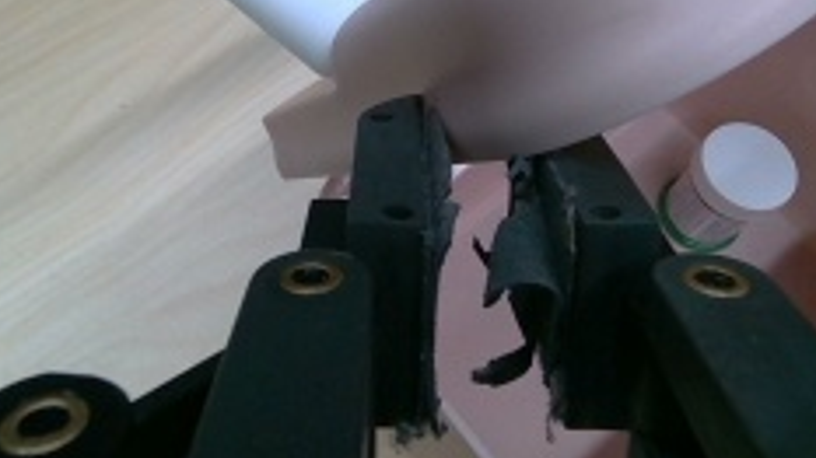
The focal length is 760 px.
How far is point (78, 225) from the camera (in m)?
0.336
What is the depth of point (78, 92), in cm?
36.8
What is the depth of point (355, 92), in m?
0.151
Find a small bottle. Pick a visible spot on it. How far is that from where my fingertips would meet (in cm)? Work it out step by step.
Where the fingertips would meet: pixel (470, 176), depth ≈ 11.4 cm
Small bottle: pixel (737, 183), depth ≈ 30.9 cm
Ahead = object depth − fingertip depth = 30.9 − 11.4 = 19.5 cm
Right of the fingertips ≈ 12.5 cm
Down from the fingertips ≈ 1.6 cm
Total distance = √(ahead² + right² + down²) = √(19.5² + 12.5² + 1.6²) = 23.2 cm
